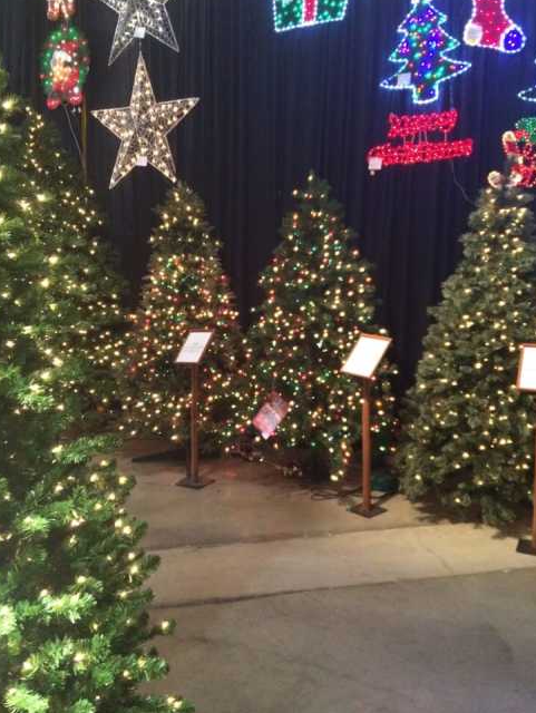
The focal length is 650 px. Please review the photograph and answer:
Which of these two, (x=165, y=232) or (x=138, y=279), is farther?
(x=138, y=279)

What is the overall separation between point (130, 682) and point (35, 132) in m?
5.54

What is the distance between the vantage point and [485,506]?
4.10 metres

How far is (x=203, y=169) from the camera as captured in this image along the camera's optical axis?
6.65 m

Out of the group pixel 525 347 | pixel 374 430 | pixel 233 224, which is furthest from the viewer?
pixel 233 224

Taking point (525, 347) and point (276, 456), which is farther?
point (276, 456)

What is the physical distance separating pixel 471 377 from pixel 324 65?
3.28 meters

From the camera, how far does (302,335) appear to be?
4765 mm

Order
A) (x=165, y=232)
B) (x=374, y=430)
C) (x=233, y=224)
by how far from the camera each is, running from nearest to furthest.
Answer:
1. (x=374, y=430)
2. (x=165, y=232)
3. (x=233, y=224)

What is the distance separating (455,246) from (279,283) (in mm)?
1527

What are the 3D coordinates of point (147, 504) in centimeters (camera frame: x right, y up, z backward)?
(-84, -104, -459)

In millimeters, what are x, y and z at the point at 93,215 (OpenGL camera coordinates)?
(-1707, 1376, -6392)

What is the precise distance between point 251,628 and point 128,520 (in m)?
1.08

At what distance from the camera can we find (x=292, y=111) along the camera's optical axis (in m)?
6.03

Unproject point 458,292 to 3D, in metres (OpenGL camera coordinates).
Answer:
(1.24, 0.42, -4.26)

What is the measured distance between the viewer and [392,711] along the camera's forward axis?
7.89 feet

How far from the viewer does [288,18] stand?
5.96 meters

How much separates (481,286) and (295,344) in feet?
4.52

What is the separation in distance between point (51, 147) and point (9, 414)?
5.14 metres

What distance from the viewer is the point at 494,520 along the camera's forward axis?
4.08 metres

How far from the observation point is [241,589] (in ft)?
10.9

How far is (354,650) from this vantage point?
2.80 m

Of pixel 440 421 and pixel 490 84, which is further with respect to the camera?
pixel 490 84
